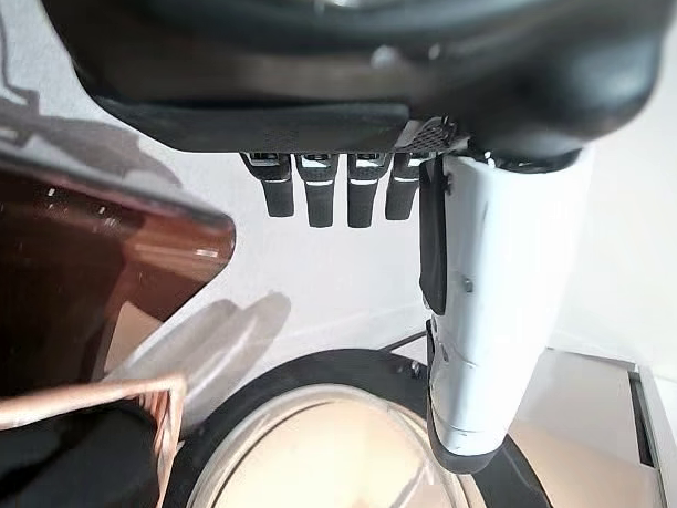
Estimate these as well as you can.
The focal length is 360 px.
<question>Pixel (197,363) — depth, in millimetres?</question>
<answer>678 millimetres.</answer>
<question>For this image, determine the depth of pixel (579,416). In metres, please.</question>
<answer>0.862 metres.</answer>
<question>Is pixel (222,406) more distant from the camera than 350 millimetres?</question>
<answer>Yep.</answer>
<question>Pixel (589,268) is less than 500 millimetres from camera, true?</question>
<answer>Nope.</answer>
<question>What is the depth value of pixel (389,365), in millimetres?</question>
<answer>464 millimetres.</answer>
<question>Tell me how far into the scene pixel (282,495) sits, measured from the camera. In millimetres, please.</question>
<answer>450 millimetres.</answer>
